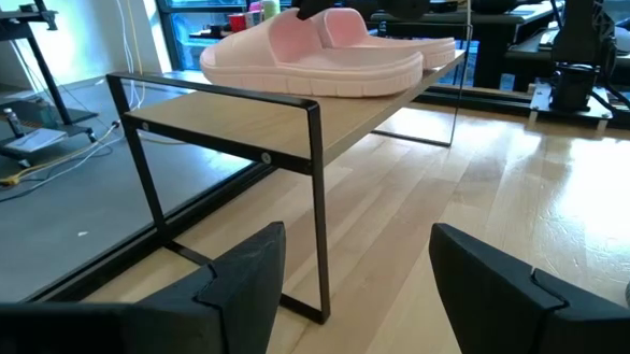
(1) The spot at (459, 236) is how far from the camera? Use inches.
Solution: Roughly 3.6 inches.
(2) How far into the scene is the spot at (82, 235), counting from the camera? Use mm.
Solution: Roughly 1822 millimetres.
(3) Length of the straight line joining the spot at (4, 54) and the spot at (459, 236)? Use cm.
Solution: Roughly 529.0 centimetres.
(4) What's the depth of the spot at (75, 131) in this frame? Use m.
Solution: Roughly 2.831 metres.
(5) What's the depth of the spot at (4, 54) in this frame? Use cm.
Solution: Roughly 390.5 centimetres.
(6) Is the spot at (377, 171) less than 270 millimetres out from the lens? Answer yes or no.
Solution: No.
